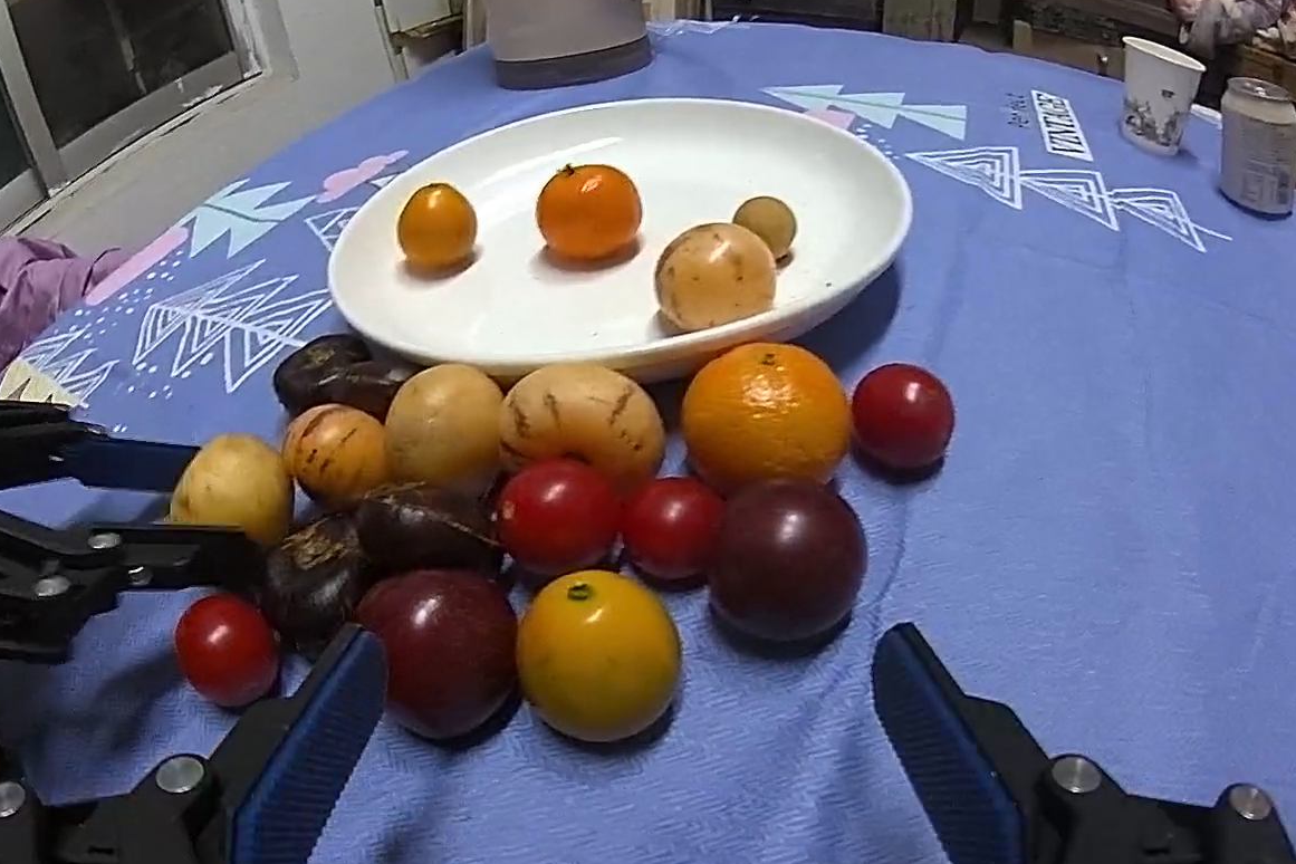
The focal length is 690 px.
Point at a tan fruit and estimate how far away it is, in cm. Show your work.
Location: (566, 410)
Opposite edges: (501, 407), (664, 439)
Size in the image = sqrt((664 - 501)^2 + (439 - 407)^2) = 166 px
Real size: about 4.5 cm
Depth = focal length * real size / size in the image = 690 * 4.5 / 166 = 18.7 cm
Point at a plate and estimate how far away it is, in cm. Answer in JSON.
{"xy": [516, 309], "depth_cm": 27.6}
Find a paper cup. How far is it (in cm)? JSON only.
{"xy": [1154, 63], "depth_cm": 33.3}
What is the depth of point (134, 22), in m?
0.96
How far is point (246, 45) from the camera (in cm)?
118.1
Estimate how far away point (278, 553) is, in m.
0.18
